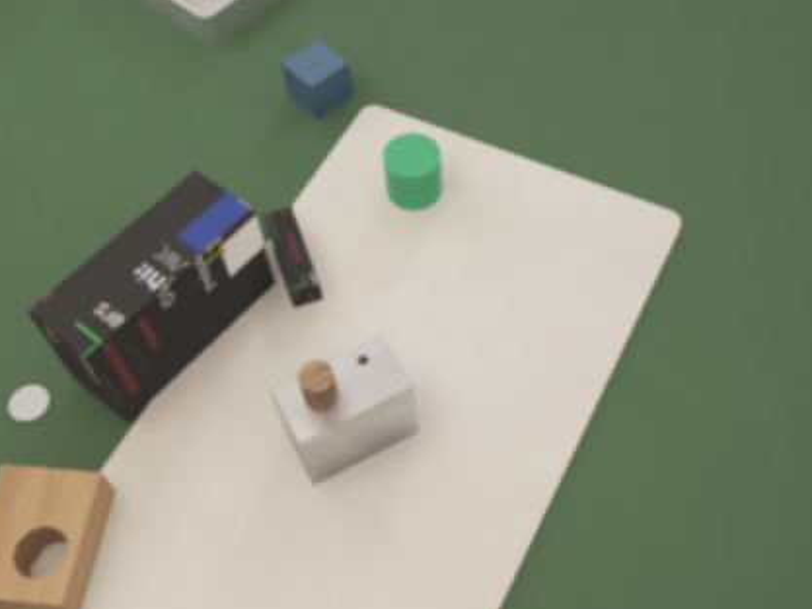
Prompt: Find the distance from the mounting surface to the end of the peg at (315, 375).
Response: 0.023 metres

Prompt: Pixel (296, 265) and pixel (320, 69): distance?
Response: 0.154 metres

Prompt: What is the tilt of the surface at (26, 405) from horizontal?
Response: 0 deg

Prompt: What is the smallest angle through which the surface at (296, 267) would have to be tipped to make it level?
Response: 0 deg

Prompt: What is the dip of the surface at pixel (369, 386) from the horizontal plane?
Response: 0 deg

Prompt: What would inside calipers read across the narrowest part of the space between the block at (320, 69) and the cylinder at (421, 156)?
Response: 0.075 metres

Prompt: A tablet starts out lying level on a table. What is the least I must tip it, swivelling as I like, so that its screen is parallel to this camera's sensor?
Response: 33 deg

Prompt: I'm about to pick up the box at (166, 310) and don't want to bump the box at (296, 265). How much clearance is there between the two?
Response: 0.005 metres

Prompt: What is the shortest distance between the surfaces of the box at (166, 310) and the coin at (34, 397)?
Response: 0.017 metres

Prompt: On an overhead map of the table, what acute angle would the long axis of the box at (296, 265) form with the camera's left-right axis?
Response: 72 deg

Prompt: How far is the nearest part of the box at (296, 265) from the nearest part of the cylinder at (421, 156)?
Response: 0.062 metres

